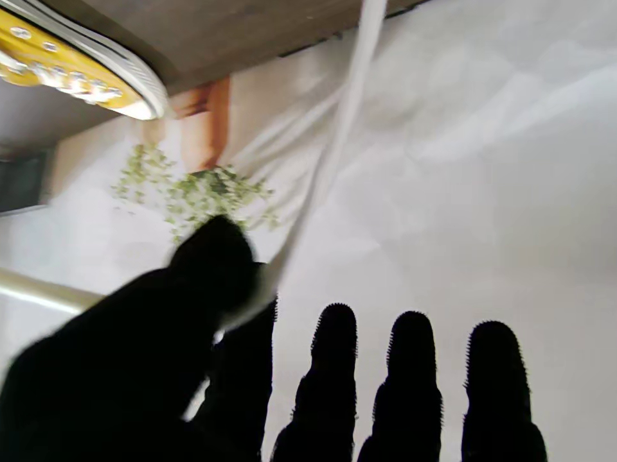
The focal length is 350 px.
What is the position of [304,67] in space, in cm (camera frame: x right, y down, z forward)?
(-0.4, -16.0, 35.4)

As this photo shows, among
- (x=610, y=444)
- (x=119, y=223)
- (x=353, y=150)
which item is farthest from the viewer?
(x=119, y=223)

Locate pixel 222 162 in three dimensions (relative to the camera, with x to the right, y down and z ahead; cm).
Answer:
(-9.8, -7.8, 40.7)

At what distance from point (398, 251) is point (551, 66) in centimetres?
16.9

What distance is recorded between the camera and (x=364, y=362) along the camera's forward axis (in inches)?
12.01

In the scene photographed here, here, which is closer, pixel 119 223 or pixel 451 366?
pixel 451 366

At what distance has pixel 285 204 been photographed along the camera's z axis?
0.360 metres

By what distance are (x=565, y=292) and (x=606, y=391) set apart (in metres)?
0.066

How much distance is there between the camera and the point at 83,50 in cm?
34.7

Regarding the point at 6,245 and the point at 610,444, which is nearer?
the point at 610,444

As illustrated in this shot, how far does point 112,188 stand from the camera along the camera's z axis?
1.682 feet

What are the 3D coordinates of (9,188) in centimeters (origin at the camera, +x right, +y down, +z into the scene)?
(-54.4, -7.6, 64.8)

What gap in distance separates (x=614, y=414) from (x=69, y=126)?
2.327ft

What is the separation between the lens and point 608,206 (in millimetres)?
222

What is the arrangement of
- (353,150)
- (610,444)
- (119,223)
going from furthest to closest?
(119,223) > (353,150) > (610,444)

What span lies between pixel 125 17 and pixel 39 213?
40.6 centimetres

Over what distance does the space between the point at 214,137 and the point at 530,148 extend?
1.050 ft

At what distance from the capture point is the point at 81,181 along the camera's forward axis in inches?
21.54

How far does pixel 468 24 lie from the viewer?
272mm

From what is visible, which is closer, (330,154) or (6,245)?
(330,154)

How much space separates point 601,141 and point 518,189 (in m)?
0.055

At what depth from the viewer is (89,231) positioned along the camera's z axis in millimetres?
531

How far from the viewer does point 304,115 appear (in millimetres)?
352
